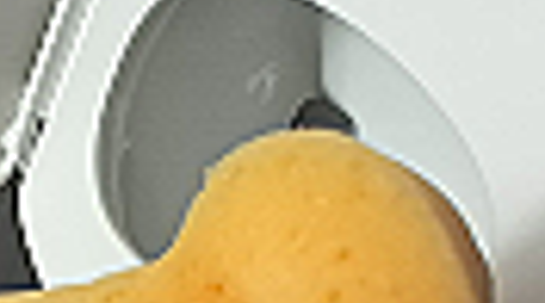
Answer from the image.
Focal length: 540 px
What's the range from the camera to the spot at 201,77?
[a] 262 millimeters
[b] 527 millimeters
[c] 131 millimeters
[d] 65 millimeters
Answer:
b
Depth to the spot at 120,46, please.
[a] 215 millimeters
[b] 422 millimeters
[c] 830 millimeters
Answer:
b
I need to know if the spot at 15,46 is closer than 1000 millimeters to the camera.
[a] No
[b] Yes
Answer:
b
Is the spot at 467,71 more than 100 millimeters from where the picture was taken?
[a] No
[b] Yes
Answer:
b
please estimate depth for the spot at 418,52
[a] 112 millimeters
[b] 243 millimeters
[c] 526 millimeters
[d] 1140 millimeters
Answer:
b
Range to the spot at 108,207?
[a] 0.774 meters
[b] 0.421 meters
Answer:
b
